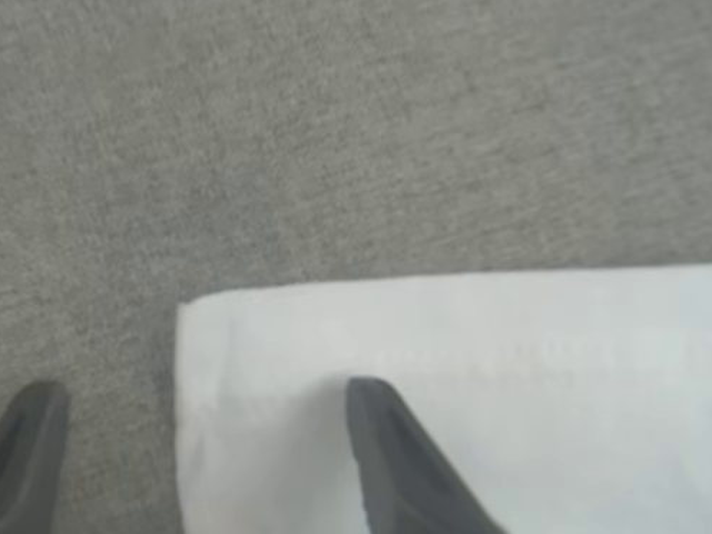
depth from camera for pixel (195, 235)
It's roughly 12.3 cm from the lens.
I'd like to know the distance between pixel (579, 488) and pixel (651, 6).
They're about 10.0 cm apart.
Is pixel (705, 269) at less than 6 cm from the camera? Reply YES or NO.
NO
